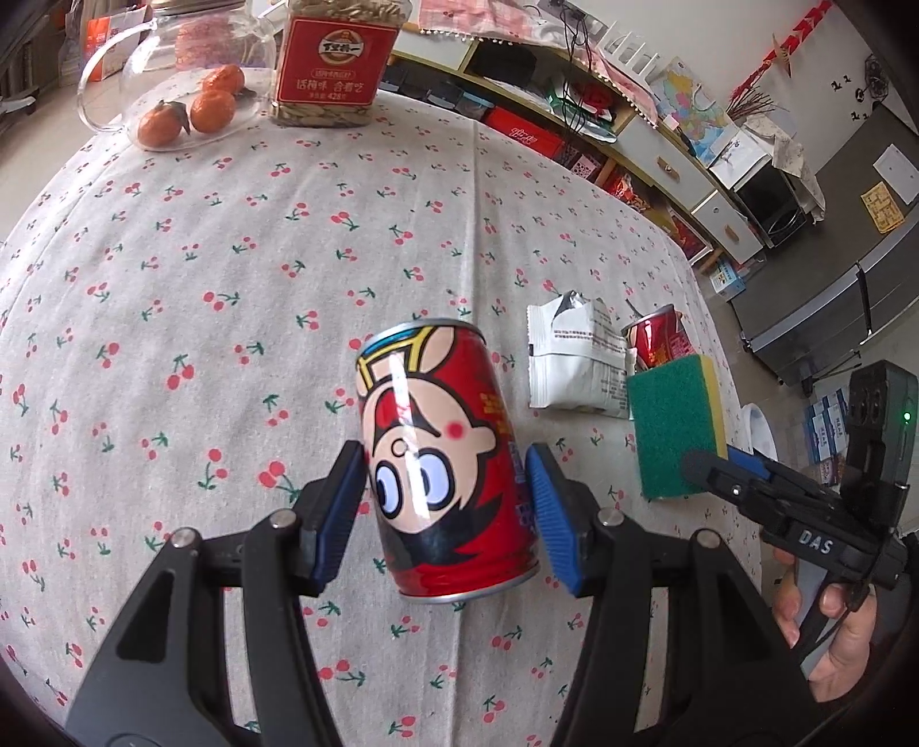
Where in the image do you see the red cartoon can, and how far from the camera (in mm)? (442, 453), 96mm
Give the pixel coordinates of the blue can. I don't see the blue can anywhere in the frame.
